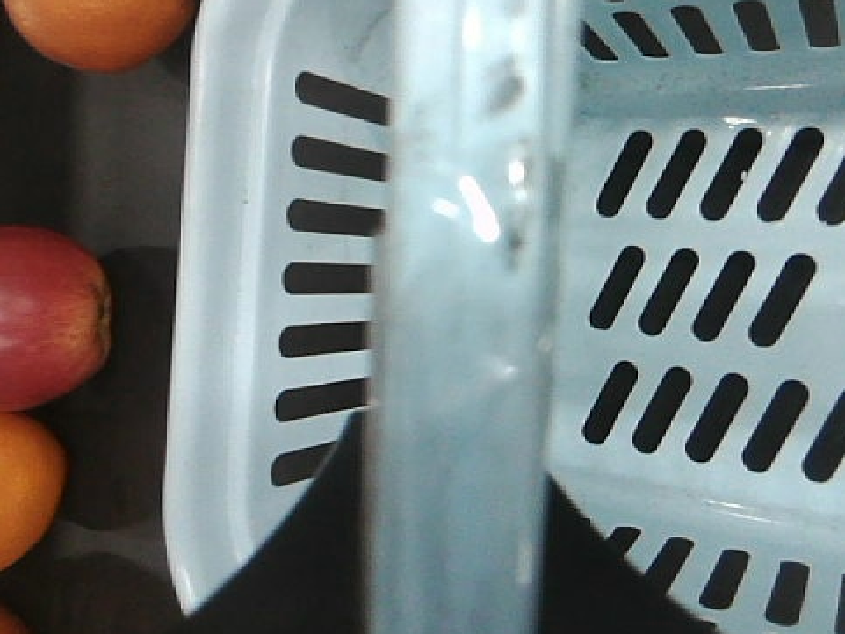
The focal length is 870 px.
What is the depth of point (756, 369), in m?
0.279
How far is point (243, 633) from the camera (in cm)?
6.6
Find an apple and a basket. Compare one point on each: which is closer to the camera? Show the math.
Apple: pixel (9, 315), depth ≈ 40.3 cm
Basket: pixel (782, 418), depth ≈ 27.7 cm
Comparison: 27.7 < 40.3
Closer: basket
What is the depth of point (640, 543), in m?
0.272
